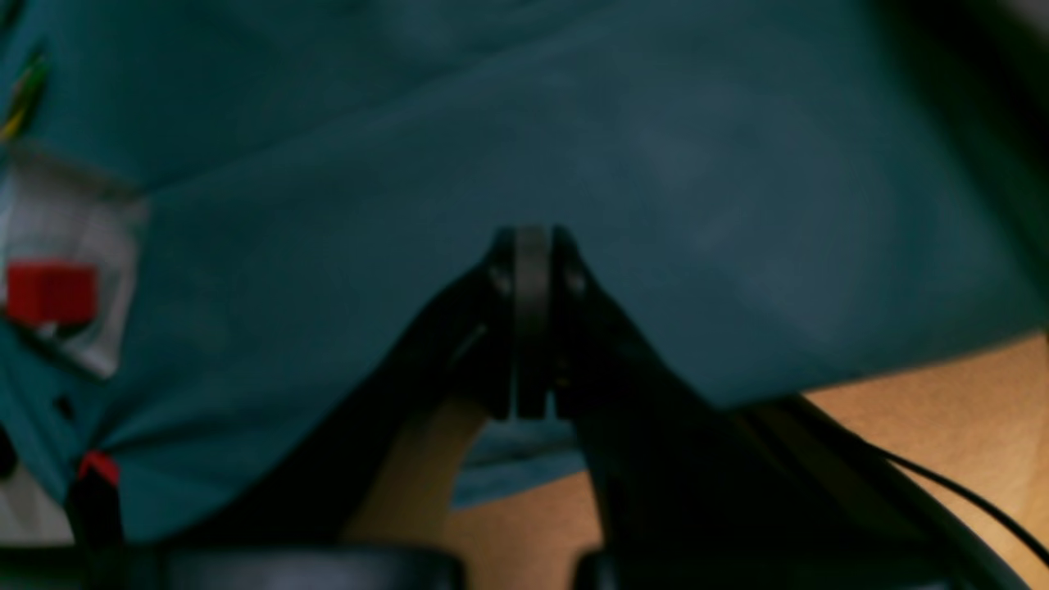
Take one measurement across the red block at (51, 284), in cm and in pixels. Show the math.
Physical span ~ 3.1 cm
Edges: (51, 260), (51, 322)
Span in pixels = 322 - 260 = 62 px
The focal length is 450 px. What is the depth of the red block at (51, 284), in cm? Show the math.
Depth = focal length * physical span / span in pixels = 450 * 3.1 / 62 = 22.5 cm
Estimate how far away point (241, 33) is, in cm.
19.7
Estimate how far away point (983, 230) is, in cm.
15.1
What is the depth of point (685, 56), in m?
0.163
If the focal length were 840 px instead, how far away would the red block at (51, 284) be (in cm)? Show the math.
Depth = focal length * physical span / span in pixels = 840 * 3.1 / 62 = 42.0 cm
